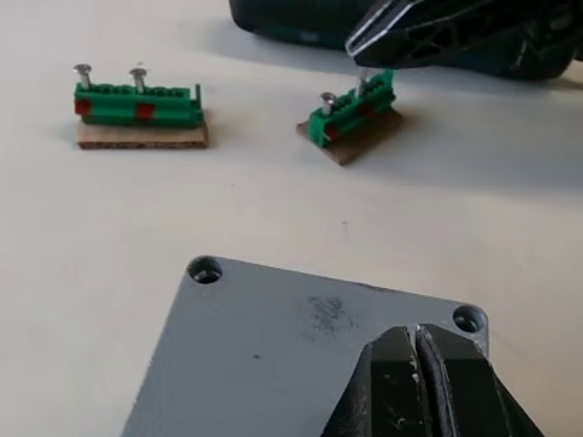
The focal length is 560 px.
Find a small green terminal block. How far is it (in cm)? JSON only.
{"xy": [341, 115], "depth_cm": 23.0}
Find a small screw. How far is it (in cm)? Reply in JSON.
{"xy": [82, 68], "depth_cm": 21.0}
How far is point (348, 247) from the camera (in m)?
0.208
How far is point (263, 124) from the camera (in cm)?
23.9
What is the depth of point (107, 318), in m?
0.175
